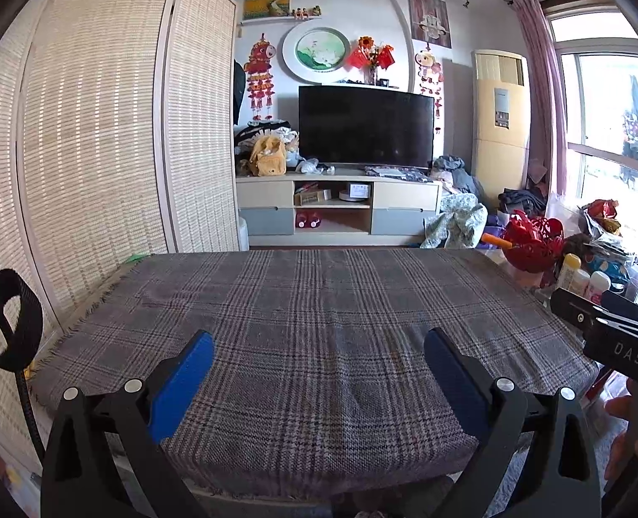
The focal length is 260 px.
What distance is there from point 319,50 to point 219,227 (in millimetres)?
1703

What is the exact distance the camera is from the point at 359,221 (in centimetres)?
182.0

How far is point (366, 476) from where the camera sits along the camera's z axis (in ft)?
0.617

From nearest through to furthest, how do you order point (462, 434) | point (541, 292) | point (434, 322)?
point (462, 434), point (434, 322), point (541, 292)

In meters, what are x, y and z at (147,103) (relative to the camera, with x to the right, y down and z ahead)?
(-0.508, -0.456, 0.530)

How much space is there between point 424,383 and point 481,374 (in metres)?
0.255

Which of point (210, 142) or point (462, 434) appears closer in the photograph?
point (462, 434)

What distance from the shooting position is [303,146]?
1.814 meters

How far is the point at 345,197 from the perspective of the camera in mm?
1708

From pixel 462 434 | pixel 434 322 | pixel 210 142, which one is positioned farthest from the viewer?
pixel 210 142

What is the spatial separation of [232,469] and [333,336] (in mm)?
238

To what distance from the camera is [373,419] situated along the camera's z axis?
239 millimetres

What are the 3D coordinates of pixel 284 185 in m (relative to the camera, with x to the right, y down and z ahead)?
(-0.216, -0.465, 1.574)

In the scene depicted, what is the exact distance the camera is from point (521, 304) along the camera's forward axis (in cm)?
40.9

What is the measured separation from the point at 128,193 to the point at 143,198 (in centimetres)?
5.5

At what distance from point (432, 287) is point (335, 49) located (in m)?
2.078

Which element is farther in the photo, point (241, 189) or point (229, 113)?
point (241, 189)

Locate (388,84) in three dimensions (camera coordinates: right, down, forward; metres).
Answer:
(0.562, -1.428, 1.712)

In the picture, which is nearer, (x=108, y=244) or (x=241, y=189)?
(x=108, y=244)

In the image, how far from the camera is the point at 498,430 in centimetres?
4.4

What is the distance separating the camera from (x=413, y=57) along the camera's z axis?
158.1cm

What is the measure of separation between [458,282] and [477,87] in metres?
1.906

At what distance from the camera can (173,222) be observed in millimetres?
747
